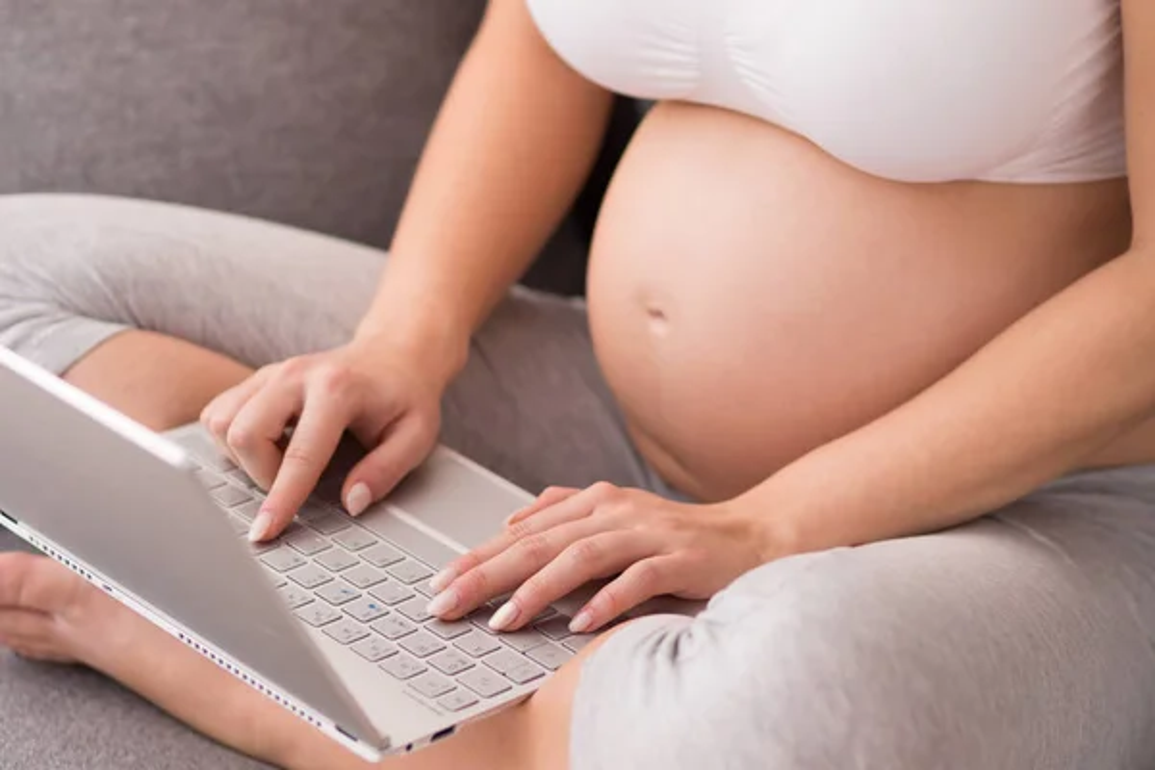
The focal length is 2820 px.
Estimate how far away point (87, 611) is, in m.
1.69
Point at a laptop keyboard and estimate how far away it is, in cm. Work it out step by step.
Position in the image: (387, 599)
Edge pixels: (183, 441), (526, 684)
Size in pixels = sqrt((526 - 183)^2 + (684 - 441)^2) = 420 px
Actual size ≈ 23.0 cm
Depth = focal length * actual size / size in pixels = 2820 * 23.0 / 420 = 154.4 cm
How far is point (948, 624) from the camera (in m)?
1.45
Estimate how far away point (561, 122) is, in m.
1.94
